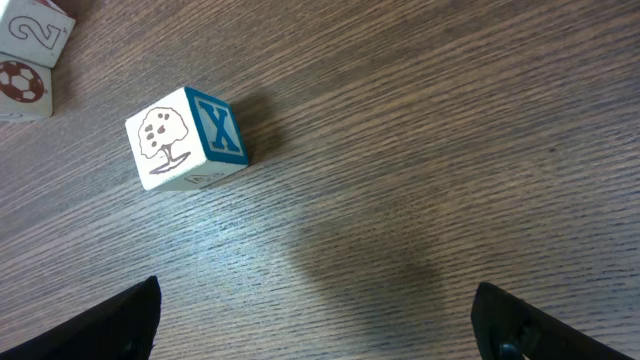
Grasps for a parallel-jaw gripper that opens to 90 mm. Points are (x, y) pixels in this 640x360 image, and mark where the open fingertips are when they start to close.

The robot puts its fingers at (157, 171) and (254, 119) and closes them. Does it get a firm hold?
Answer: Yes

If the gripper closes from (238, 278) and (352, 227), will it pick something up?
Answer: No

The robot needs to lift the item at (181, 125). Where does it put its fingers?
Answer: [[189, 221], [218, 69]]

